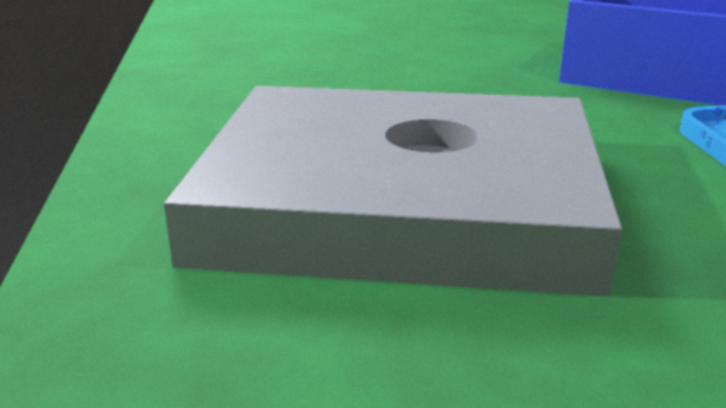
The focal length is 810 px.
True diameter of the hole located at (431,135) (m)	0.05
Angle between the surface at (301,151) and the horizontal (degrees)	0
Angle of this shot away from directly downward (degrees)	65
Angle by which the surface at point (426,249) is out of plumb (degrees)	0
